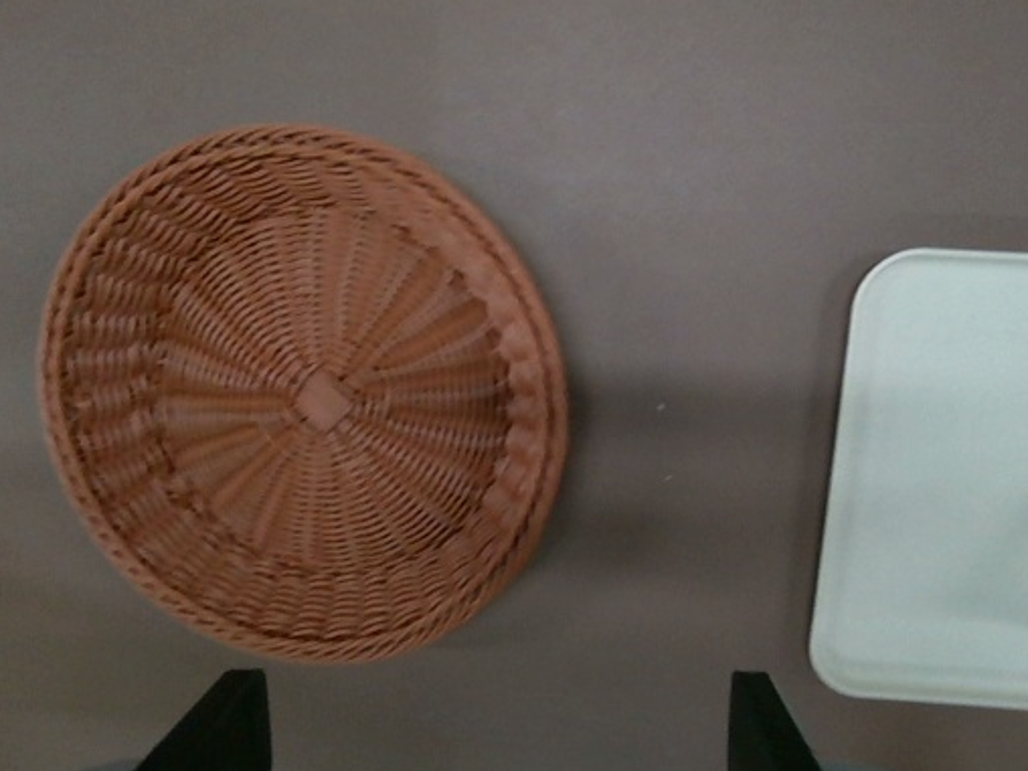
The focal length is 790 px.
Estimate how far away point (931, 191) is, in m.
0.42
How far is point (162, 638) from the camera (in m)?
0.52
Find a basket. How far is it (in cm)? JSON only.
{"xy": [304, 391], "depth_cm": 46.0}
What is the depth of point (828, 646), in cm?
47.5
